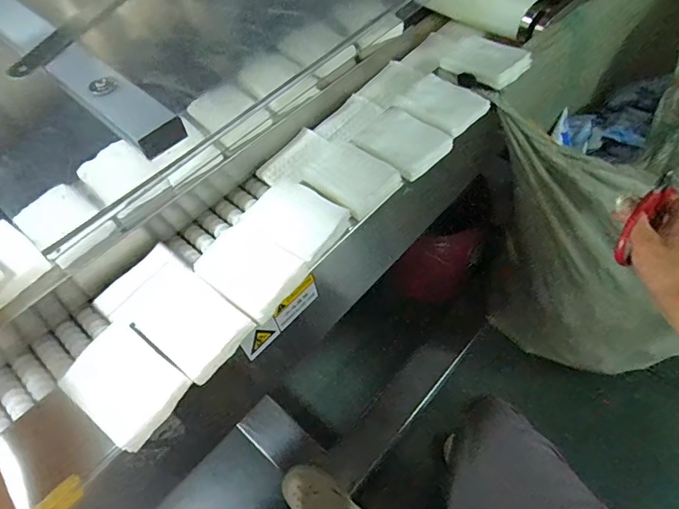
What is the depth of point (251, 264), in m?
0.473
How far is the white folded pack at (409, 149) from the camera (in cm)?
56.5
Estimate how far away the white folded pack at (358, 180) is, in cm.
53.7
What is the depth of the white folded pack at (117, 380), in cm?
42.5
